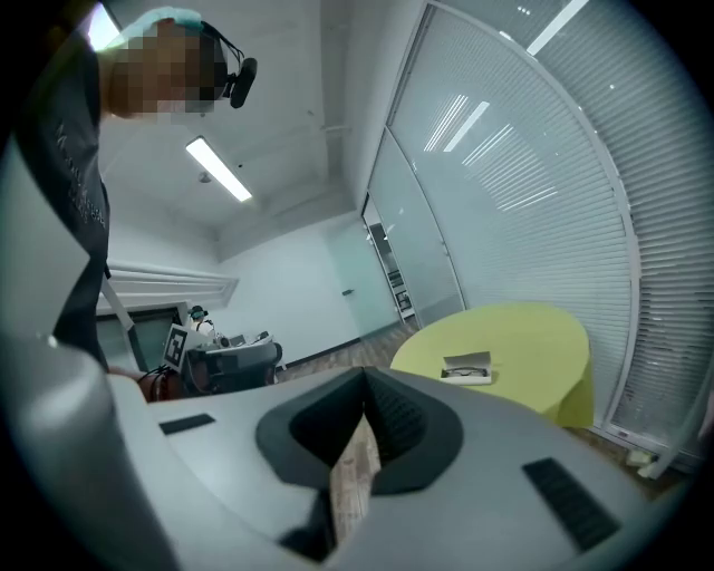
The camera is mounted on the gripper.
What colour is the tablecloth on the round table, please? The tablecloth is yellow-green.
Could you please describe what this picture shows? A fisheye view from a gripper shows an office-like room with a person wearing a headset on the left, another person working in the background, and a round covered table holding an open case beside a glass partition.
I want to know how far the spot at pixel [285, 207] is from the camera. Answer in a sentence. Judging by eye, the spot at pixel [285, 207] is 3.23m from the camera.
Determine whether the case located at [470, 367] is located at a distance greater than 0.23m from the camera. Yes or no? Yes
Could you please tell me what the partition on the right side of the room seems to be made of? Glass panels in metal frames
